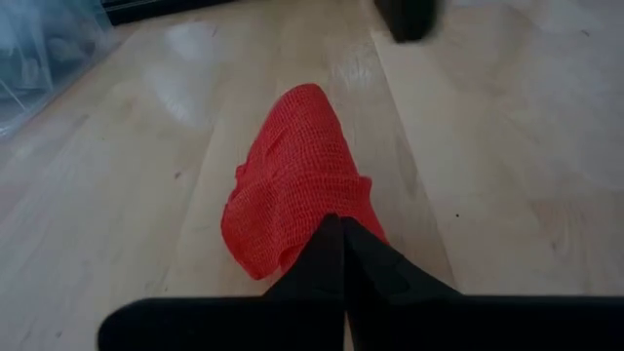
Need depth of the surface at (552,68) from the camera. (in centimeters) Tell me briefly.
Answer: Somewhere near 19.9 cm.
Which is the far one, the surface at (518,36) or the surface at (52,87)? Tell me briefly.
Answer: Farther: the surface at (52,87)
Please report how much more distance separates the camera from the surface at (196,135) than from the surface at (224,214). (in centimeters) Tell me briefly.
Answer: The surface at (196,135) is 8.3 cm farther back.
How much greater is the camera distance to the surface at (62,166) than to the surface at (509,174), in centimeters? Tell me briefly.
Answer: I'd say 7.0 cm.
